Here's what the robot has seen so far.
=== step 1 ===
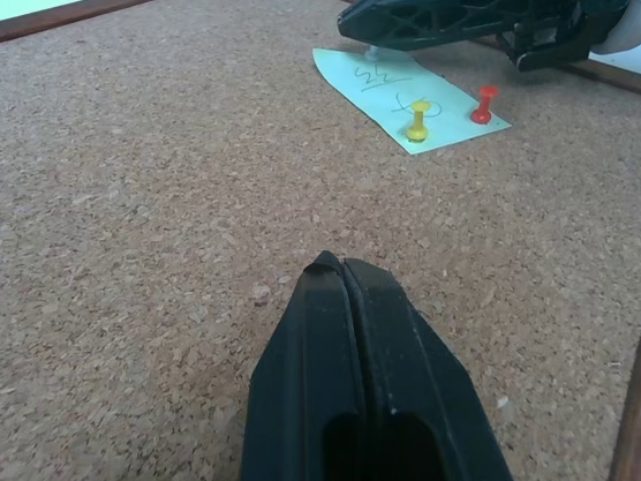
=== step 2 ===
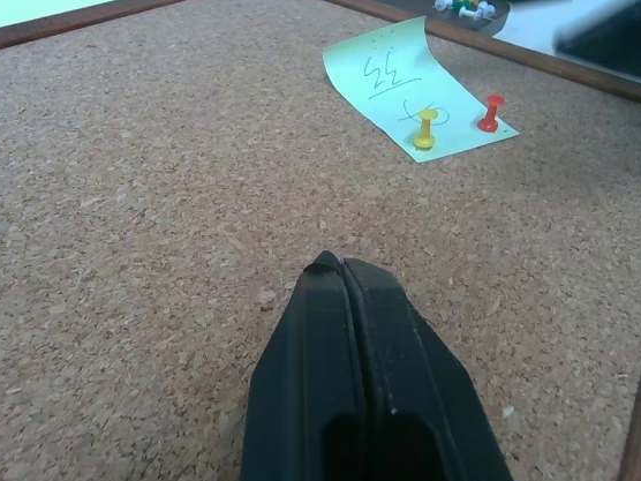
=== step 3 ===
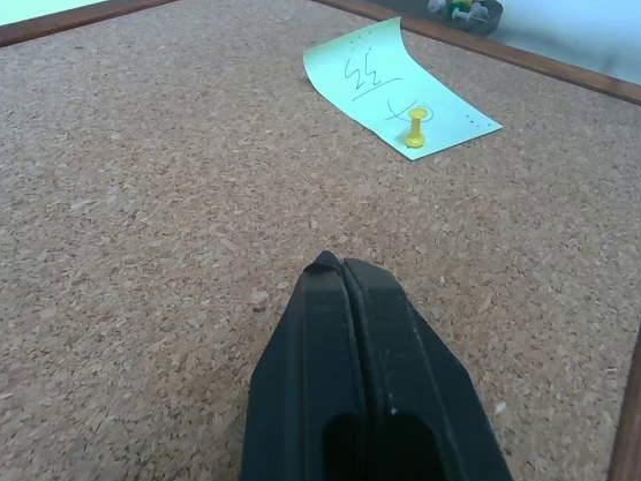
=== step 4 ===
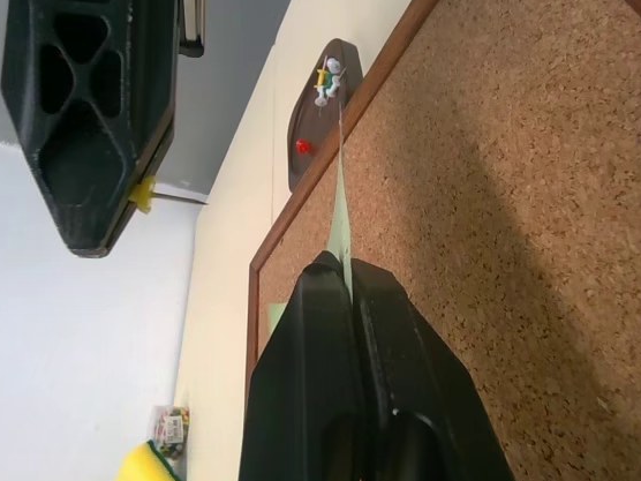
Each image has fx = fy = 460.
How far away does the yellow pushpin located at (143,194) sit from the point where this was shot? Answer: 78 mm, roughly.
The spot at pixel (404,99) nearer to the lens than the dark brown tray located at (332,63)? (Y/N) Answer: Y
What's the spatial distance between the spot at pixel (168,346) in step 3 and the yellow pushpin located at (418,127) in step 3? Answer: The distance is about 117 mm.
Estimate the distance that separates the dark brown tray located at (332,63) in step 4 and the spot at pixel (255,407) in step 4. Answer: About 262 mm.
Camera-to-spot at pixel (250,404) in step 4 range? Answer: Roughly 65 mm from the viewpoint.
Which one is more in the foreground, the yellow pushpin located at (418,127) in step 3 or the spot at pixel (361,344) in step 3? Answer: The spot at pixel (361,344) in step 3 is nearer the lens.
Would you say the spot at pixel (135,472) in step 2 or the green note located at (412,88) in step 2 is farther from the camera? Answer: The green note located at (412,88) in step 2 is more distant.
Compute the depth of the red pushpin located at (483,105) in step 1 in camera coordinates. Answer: Roughly 177 mm from the viewpoint.
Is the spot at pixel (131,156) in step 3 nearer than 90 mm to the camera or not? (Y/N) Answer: N
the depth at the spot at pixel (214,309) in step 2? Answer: The spot at pixel (214,309) in step 2 sits about 107 mm away.
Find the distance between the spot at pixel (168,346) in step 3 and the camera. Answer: Its depth is about 99 mm.
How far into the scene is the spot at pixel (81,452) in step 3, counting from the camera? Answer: Approximately 82 mm.
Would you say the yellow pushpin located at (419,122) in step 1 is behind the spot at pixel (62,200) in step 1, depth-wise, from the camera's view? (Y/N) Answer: Y
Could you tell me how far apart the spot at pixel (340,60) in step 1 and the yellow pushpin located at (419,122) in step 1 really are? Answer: About 61 mm.
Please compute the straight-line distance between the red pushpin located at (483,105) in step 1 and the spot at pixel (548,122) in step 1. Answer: The distance is about 29 mm.
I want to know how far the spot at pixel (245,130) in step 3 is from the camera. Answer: Looks like 163 mm.
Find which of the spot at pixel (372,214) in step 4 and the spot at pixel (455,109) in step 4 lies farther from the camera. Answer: The spot at pixel (372,214) in step 4 is deeper.
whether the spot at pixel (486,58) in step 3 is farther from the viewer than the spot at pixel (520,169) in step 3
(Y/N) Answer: Y
